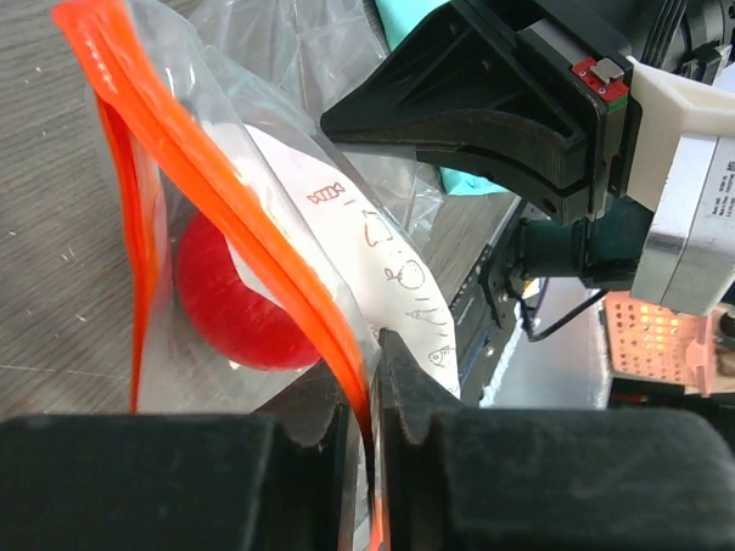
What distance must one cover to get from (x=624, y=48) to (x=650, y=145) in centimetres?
3.3

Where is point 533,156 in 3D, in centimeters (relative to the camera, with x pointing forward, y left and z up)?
(17.3, -6.1, 4.3)

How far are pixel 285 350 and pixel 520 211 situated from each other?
0.411 m

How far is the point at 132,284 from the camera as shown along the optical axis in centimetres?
18.6

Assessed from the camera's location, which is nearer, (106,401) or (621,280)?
(106,401)

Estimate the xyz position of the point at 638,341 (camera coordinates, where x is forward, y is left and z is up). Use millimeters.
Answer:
(927, -536, -130)

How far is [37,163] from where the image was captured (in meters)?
0.161

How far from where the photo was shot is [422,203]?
36.3 cm

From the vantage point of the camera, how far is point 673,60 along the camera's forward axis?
0.176m

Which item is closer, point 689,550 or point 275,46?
point 689,550

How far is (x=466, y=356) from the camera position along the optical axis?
0.429 meters

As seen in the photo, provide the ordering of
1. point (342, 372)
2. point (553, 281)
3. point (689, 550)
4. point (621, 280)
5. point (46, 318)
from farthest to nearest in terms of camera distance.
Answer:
point (553, 281) → point (621, 280) → point (46, 318) → point (342, 372) → point (689, 550)

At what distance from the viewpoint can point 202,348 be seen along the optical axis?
21.1 centimetres

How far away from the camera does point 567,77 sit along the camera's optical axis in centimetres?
15.5

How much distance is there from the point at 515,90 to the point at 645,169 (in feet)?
0.179

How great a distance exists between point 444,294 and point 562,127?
24.4 centimetres

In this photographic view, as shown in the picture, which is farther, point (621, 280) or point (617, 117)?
point (621, 280)

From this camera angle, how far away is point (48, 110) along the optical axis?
163 millimetres

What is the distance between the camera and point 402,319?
145 millimetres

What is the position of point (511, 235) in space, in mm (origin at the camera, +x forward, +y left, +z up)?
(495, -151, 42)

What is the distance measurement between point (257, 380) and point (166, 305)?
0.211ft

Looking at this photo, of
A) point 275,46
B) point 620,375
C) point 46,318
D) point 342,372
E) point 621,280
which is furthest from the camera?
point 620,375

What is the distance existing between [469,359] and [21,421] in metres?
0.420
